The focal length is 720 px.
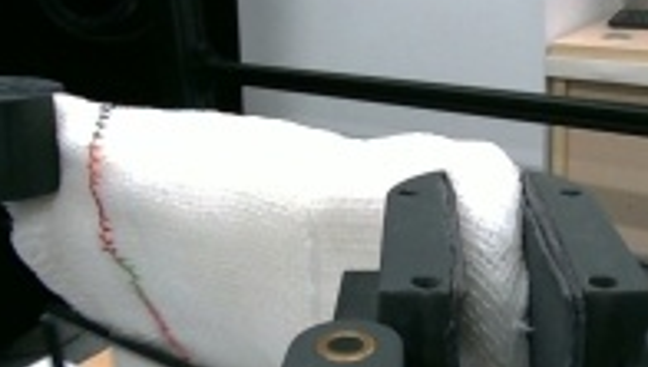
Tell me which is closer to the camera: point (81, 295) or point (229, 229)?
point (229, 229)

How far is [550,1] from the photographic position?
1.312m

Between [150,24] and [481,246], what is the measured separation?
157.6 cm

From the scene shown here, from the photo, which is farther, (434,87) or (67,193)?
(434,87)

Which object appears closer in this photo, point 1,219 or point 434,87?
point 434,87

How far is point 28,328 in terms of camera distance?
5.707 ft

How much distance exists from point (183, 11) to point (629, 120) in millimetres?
949

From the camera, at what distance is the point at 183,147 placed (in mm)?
154

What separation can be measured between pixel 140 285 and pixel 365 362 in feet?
0.355

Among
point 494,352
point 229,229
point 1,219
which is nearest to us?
point 494,352

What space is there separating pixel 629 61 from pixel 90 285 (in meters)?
1.220

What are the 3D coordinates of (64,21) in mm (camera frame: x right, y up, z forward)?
(-508, 323, 1509)

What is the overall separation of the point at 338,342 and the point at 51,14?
156.6cm

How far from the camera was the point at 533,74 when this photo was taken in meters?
1.346

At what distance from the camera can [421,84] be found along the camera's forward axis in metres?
1.186

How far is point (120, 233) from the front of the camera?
6.41 inches

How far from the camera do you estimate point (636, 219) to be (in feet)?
4.469

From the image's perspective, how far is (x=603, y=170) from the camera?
137.8 centimetres

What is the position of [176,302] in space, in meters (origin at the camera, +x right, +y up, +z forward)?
(-0.030, -0.025, 0.154)

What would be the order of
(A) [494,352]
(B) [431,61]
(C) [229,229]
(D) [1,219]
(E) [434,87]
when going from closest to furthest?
(A) [494,352]
(C) [229,229]
(E) [434,87]
(B) [431,61]
(D) [1,219]

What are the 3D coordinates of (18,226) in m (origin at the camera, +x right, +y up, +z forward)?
(-0.070, -0.010, 0.179)

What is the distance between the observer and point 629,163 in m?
1.336

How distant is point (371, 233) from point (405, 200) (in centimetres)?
1.7
